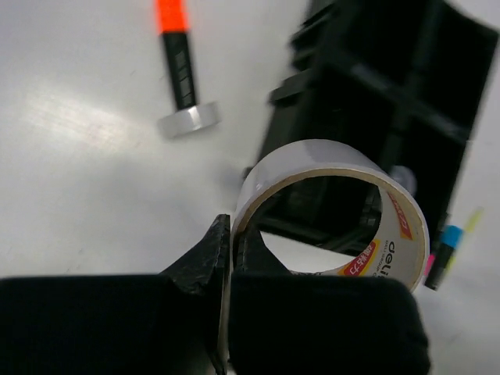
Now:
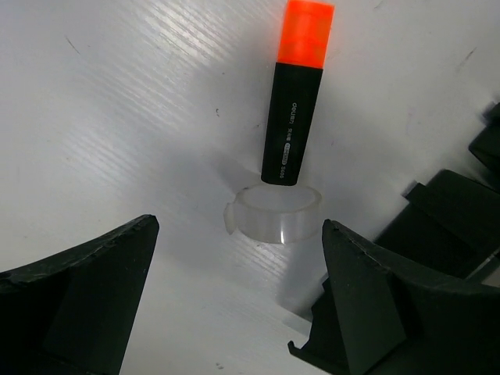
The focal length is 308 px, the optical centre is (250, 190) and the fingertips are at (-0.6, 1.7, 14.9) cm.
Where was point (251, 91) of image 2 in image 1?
[149, 58]
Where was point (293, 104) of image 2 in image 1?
[177, 55]
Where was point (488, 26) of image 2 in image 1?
out of view
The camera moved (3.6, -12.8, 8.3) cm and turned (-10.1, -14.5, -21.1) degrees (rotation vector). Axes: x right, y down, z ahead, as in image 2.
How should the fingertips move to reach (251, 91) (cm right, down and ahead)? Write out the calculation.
In image 1: (149, 58)
Lens distortion: small
Without the rotation = (149, 58) rotated by (10.1, 14.5, 21.1) degrees = (290, -22)
Parallax in y = -22 - 91 = -113 px
Pixels from centre = -22 - 190 = -212 px
Depth = (focal length · move down - pixels from centre · move ahead) / parallax = (308 · (-12.8) - (-212) · 8.3) / (-113) = (-3942.4 - (-1759.6)) / (-113) = -2182.8 / (-113) = 19.3 cm
Right of the camera = (x - centre x) · depth / focal length = (251 - 250) · 19.3 / 308 = 0.1 cm
Down from the camera = (y - centre y) · depth / focal length = (91 - 190) · 19.3 / 308 = -6.2 cm
From the fingertips = (right, down, depth) - fingertips = (0.1, -6.2, 19.3) - (-0.6, 1.7, 14.9) = (0.7, -7.9, 4.4) cm
Is that point where the fingertips would close? no
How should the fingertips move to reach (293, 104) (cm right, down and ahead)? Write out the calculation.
In image 1: (177, 55)
Lens distortion: small
Without the rotation = (177, 55) rotated by (10.1, 14.5, 21.1) degrees = (320, -19)
Parallax in y = -19 - 104 = -123 px
Pixels from centre = -19 - 190 = -209 px
Depth = (focal length · move down - pixels from centre · move ahead) / parallax = (308 · (-12.8) - (-209) · 8.3) / (-123) = (-3942.4 - (-1734.7)) / (-123) = -2207.7 / (-123) = 17.9 cm
Right of the camera = (x - centre x) · depth / focal length = (293 - 250) · 17.9 / 308 = 2.5 cm
Down from the camera = (y - centre y) · depth / focal length = (104 - 190) · 17.9 / 308 = -5.0 cm
From the fingertips = (right, down, depth) - fingertips = (2.5, -5.0, 17.9) - (-0.6, 1.7, 14.9) = (3.1, -6.7, 3.0) cm
Is that point where the fingertips would close? no
